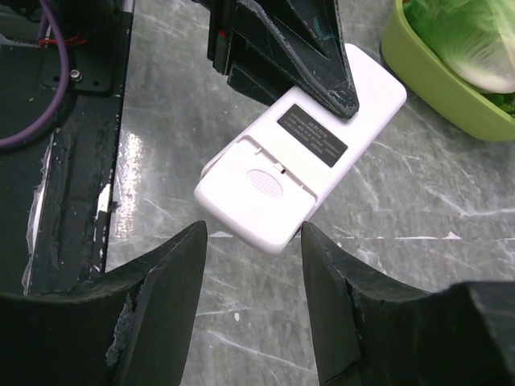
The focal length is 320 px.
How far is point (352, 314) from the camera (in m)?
0.063
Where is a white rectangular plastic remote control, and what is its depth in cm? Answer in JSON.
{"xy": [270, 178], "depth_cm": 15.3}
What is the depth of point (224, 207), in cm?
14.3
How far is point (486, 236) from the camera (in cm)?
42.3
